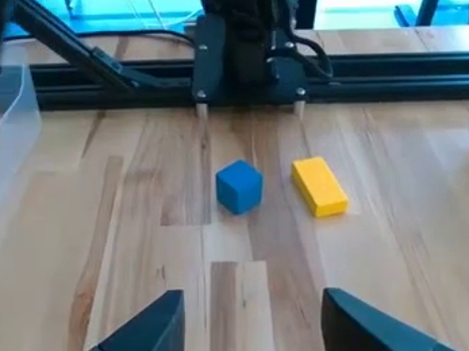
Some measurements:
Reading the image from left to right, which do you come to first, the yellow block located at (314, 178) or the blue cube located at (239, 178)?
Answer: the blue cube
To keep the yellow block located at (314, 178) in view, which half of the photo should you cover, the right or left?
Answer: left
